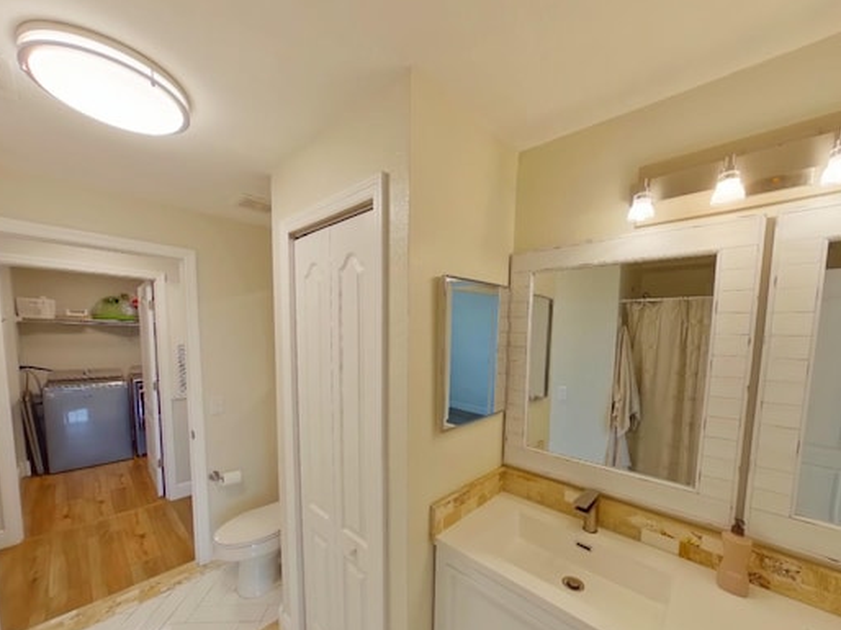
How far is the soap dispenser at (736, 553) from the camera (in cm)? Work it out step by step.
Opposite edges: (737, 518), (732, 594)
Real span: about 21.9 cm
Span in the image = sqrt((737 - 732)^2 + (594 - 518)^2) = 76 px
Focal length: about 360 px
Distance from the camera = focal length * real span / span in the image = 360 * 21.9 / 76 = 103.7 cm
